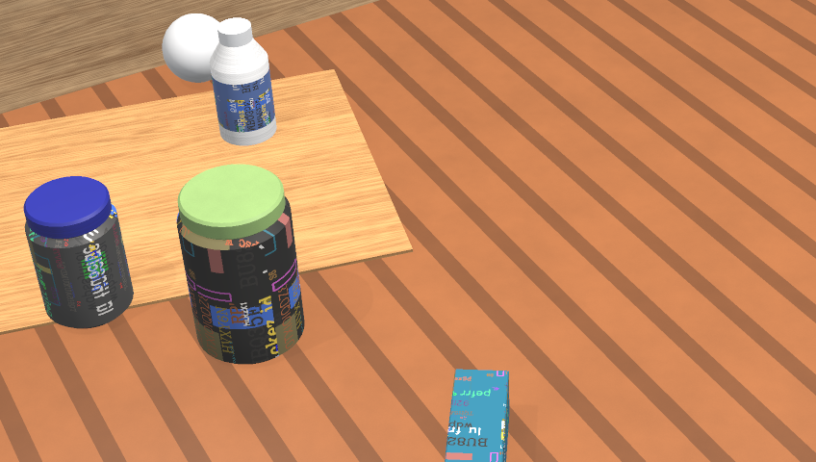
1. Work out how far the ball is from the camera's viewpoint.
140 cm
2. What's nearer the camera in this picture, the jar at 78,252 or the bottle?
the jar
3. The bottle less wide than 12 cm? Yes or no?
yes
